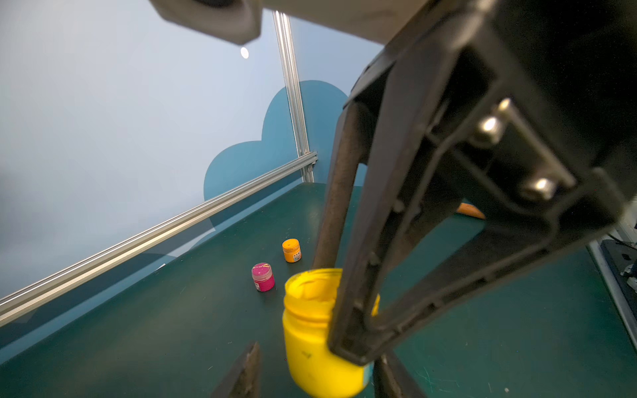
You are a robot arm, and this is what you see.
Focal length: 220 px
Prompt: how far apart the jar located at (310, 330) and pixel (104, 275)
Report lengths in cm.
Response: Approx. 51.7 cm.

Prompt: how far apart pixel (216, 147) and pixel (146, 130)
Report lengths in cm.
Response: Approx. 15.1 cm.

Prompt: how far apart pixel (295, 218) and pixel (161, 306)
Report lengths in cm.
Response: Approx. 31.9 cm.

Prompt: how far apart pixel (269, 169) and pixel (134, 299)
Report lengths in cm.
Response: Approx. 46.0 cm.

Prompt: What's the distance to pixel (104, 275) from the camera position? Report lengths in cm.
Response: Approx. 41.6 cm.

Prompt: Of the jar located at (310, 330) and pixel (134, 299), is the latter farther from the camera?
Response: Yep.

